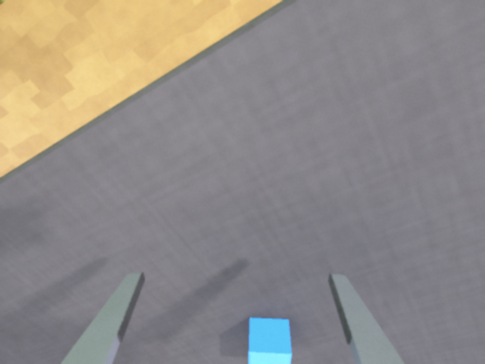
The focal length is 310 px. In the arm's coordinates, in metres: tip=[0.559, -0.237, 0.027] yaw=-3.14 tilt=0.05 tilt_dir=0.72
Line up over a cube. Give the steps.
Cube: pixel (269, 341)
Spot straight below the gripper: (241, 209)
Gap right in the image ~ 0.020 m
Gap up in the image ~ -0.097 m
Image right, in the arm's axes = (cos(yaw), sin(yaw)) = (cos(-3.14), sin(-3.14)) = (-1.000, -0.002)
Image up, in the arm's axes = (-sin(yaw), cos(yaw)) = (0.002, -1.000)
Move = gap right * image right + gap up * image up = 0.020 * (-1.000, -0.002) + (-0.097) * (0.002, -1.000) = (-0.020, 0.097) m
Target = tip + move = (0.559, -0.237) + (-0.020, 0.097) = (0.539, -0.140) m
Length of the move = sqrt((-0.020)**2 + 0.097**2) = 0.099 m
Lined up to begin with (within 0.02 m)? 0.099 >= 0.02, so no
